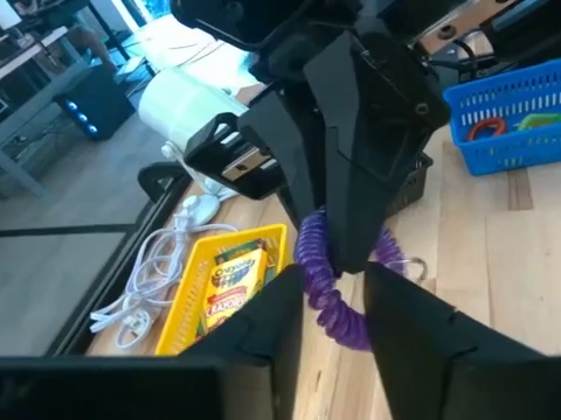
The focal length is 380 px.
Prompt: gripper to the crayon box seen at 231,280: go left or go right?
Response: Left.

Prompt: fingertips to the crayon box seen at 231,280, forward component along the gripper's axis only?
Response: Approximately 244 mm.

